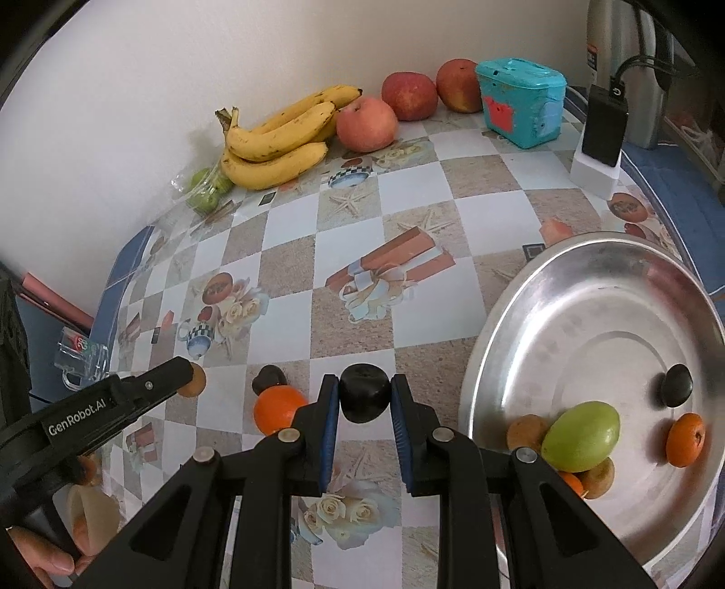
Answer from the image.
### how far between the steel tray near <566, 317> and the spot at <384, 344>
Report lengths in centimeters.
13.0

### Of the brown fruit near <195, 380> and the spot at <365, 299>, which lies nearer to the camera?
brown fruit near <195, 380>

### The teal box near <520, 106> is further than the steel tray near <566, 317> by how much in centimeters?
2.7

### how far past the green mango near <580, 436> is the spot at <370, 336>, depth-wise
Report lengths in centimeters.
10.3

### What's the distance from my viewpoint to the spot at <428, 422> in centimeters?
8.7

